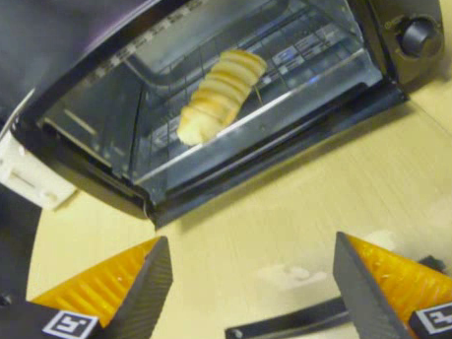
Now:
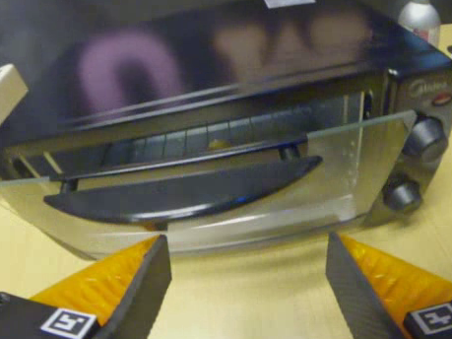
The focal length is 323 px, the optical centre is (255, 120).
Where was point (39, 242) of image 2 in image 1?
[108, 219]
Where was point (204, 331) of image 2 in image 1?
[280, 245]
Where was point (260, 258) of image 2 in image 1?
[314, 149]
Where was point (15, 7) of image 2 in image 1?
[23, 38]
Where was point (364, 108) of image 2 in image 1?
out of view
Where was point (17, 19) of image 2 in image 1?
[30, 47]
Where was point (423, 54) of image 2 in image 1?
out of view
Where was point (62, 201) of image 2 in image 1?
moved
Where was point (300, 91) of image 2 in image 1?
out of view
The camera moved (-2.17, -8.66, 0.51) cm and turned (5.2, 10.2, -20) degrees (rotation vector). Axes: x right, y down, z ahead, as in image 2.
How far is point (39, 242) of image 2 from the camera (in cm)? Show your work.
Match in image 1: (108, 219)
Lens distortion: too large to triangulate
Depth ~ 32.3 cm
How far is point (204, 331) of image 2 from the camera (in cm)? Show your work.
Match in image 1: (280, 245)
Lens distortion: too large to triangulate
Depth ~ 23.2 cm
